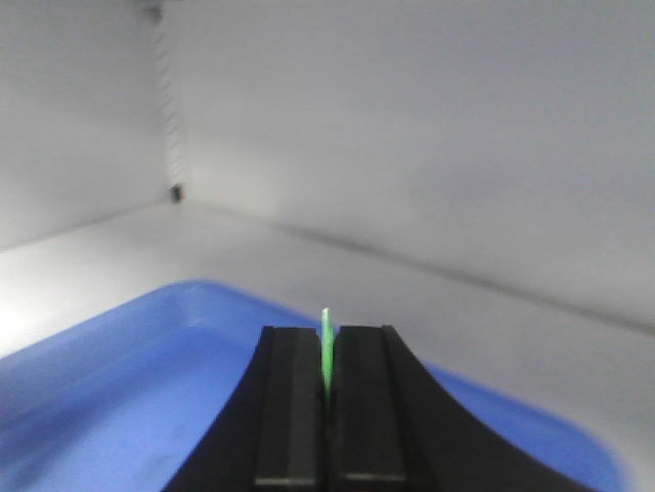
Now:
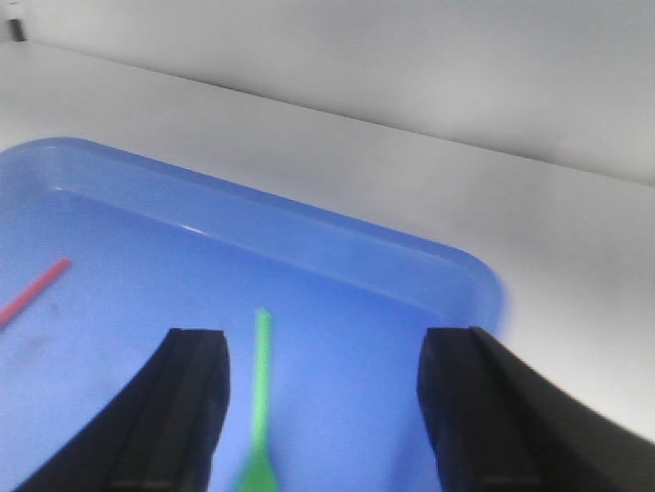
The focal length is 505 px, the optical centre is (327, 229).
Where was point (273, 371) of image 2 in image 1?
out of view
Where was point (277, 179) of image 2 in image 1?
hidden
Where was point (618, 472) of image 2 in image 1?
on the gripper
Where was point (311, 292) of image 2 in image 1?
hidden
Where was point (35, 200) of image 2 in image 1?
[175, 332]
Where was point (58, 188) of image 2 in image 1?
[195, 323]
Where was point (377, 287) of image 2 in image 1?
hidden
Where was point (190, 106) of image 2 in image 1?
[308, 258]
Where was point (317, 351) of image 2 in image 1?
out of view
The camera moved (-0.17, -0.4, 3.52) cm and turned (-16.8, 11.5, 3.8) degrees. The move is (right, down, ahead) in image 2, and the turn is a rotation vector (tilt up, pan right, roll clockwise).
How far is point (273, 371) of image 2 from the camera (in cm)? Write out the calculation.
In image 1: out of view, so can't triangulate
Depth by eye ≈ 23.9 cm
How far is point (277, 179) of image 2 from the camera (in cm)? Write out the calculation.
In image 1: hidden, so can't triangulate
Depth by eye ≈ 36.6 cm
